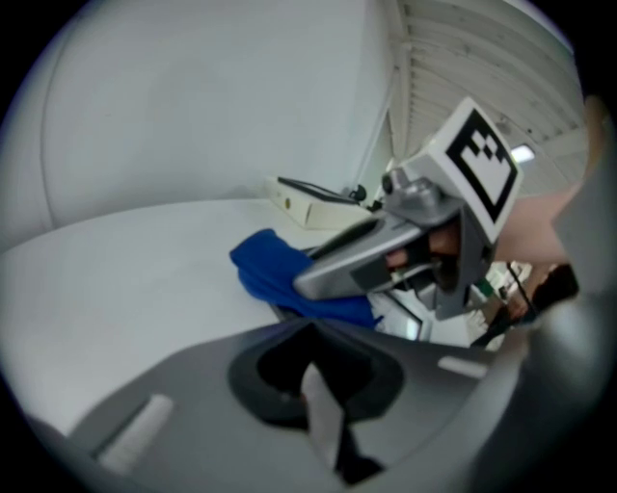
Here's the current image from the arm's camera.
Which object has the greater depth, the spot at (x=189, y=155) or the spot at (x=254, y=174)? spot at (x=254, y=174)
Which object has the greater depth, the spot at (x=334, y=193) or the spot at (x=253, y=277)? spot at (x=334, y=193)
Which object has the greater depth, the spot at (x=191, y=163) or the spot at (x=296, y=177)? spot at (x=296, y=177)
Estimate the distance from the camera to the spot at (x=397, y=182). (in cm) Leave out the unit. 10.2
